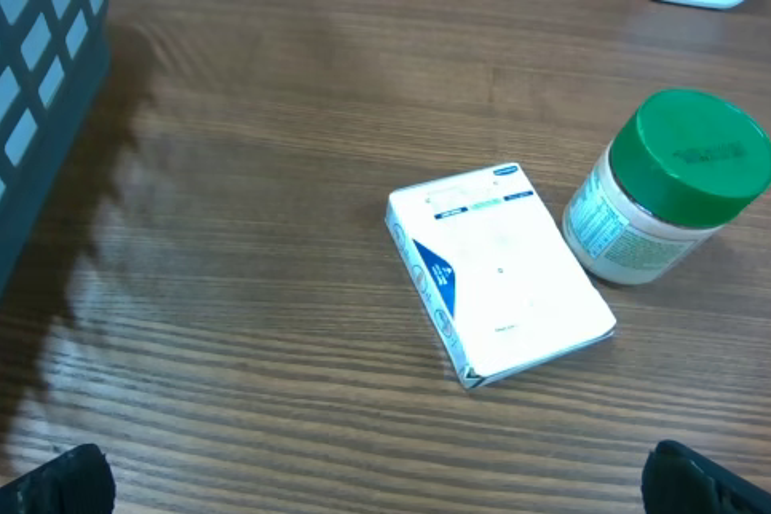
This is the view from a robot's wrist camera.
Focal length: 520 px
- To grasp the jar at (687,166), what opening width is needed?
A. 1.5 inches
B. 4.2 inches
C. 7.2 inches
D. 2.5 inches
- D
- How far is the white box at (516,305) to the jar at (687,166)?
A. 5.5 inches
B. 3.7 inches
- B
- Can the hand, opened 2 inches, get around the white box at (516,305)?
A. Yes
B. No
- B
